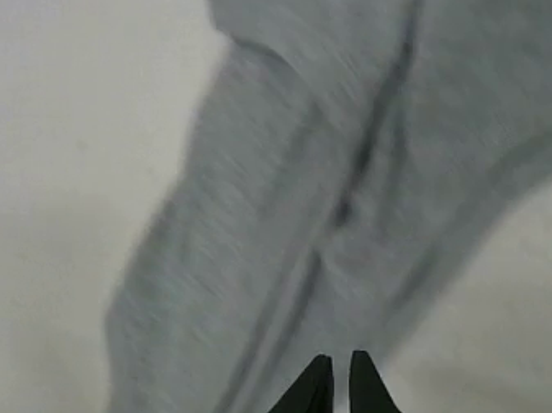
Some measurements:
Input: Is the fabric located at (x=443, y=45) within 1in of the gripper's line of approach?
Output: Nope.
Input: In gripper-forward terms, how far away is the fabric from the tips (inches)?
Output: About 3.9in.
